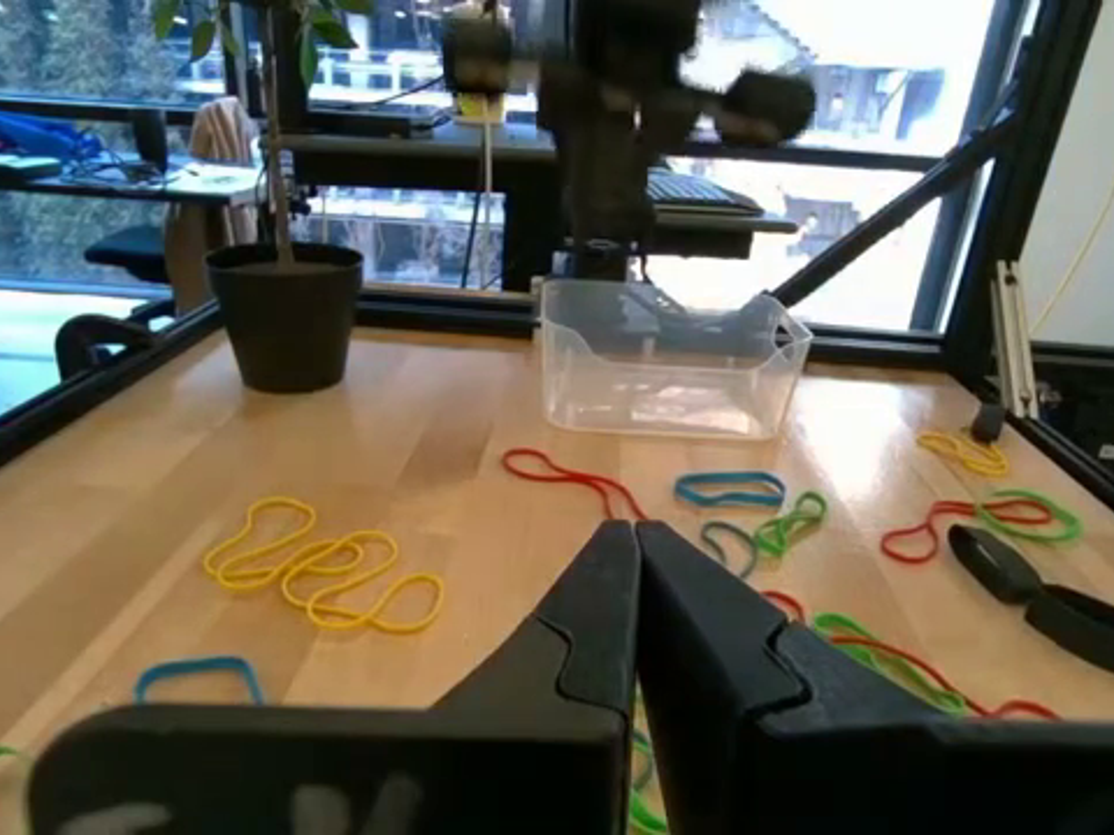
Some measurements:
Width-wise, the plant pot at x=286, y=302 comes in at 10 centimeters.
